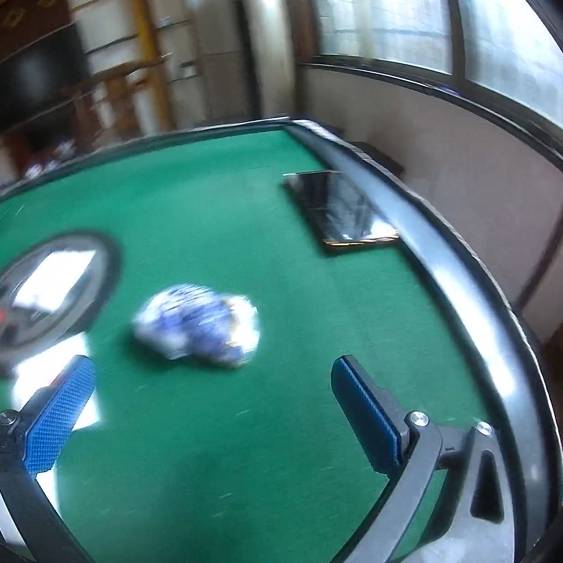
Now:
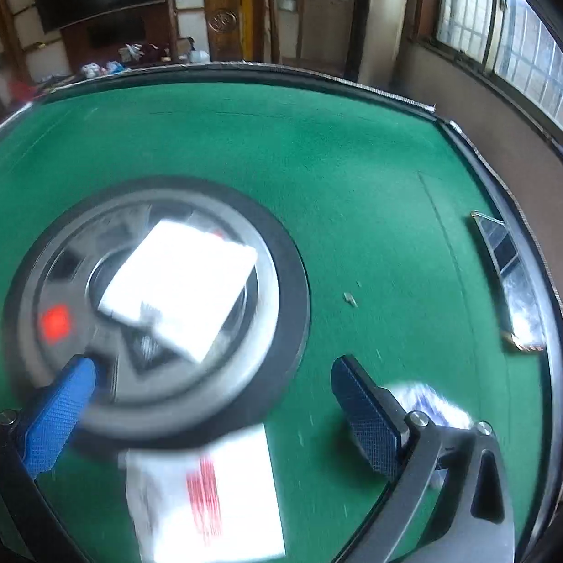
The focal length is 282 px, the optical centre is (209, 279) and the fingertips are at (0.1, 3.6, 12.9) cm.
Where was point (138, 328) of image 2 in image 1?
[31, 308]
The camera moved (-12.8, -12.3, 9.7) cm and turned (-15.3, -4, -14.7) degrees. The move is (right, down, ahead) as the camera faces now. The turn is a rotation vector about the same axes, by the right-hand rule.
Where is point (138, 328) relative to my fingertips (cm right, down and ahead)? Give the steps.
In image 1: (31, 308)
Lens distortion: significant, but it mostly cancels in the depth
Without the rotation = (31, 308) rotated by (15.3, 4, 14.7) degrees = (61, 190)
Shift in y = 190 - 328 = -138 px
Pixels from centre = 190 - 279 = -89 px
Depth = (focal length * move down - pixels from centre * move ahead) / shift = (282 * (-12.3) - (-89) * 9.7) / (-138) = (-3468.6 - (-863.3)) / (-138) = -2605.3 / (-138) = 18.9 cm
Right of the camera ≈ -5.0 cm
Down from the camera ≈ 3.4 cm
Offset = (right, down, depth) - fingertips = (-5.0, 3.4, 18.9) - (0.1, 3.6, 12.9) = (-5.1, -0.2, 6.0) cm
Between the fingers? no
